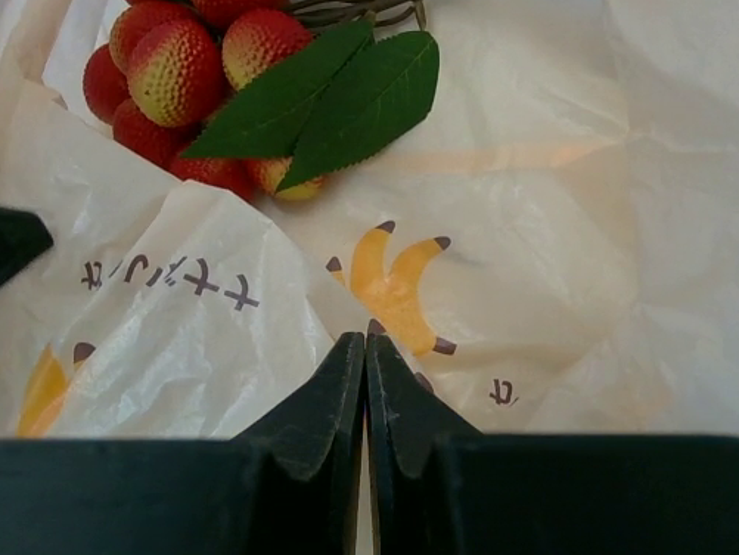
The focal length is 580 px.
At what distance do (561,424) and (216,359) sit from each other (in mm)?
115

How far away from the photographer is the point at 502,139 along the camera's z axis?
0.749 feet

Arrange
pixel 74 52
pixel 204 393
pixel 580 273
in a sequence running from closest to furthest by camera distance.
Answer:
pixel 204 393 < pixel 580 273 < pixel 74 52

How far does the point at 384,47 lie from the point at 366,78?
1.8cm

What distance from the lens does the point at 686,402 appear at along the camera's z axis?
0.596 ft

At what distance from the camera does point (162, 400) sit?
15.3 cm

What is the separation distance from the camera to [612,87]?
0.723 feet

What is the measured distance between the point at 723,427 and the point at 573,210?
85 mm

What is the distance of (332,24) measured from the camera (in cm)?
24.8

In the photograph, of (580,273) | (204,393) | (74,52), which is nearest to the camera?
(204,393)

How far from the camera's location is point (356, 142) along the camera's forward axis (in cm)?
22.7

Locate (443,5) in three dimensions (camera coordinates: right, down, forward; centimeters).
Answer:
(3.3, -12.4, 26.0)

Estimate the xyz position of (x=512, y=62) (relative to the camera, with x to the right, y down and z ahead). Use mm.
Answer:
(59, -88, 237)

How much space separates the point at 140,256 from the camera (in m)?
0.17

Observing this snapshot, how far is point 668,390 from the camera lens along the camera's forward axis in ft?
0.60

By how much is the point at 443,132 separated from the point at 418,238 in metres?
0.05

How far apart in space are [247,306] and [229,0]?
0.14m

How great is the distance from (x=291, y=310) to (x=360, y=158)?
0.309ft

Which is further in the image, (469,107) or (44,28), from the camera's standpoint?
(44,28)

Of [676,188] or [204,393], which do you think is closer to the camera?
[204,393]

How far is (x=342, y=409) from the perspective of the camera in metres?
0.10

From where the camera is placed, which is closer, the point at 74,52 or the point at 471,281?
the point at 471,281

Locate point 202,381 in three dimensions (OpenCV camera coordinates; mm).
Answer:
(-44, 27, 153)
